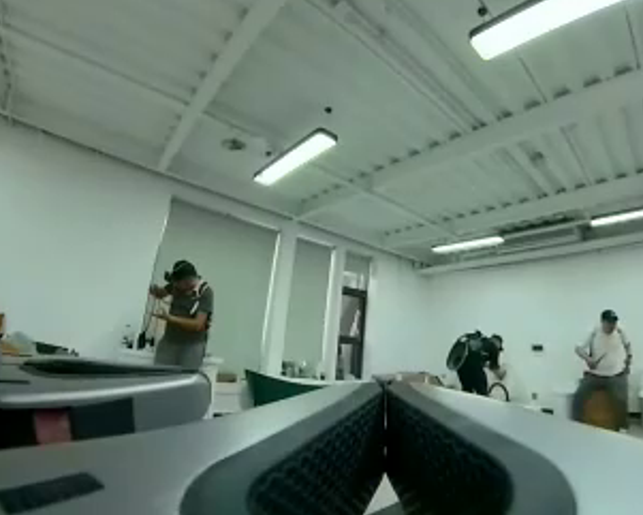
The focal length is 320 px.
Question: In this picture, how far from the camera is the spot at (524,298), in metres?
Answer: Close to 4.46 meters.

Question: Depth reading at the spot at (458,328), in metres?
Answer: About 5.26 meters from the camera.

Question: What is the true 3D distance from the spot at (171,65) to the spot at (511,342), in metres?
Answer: The distance is about 5.61 meters.

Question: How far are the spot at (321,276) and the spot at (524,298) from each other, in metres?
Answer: roughly 3.26 meters

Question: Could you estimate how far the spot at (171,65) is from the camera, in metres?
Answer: It's 2.16 meters away.

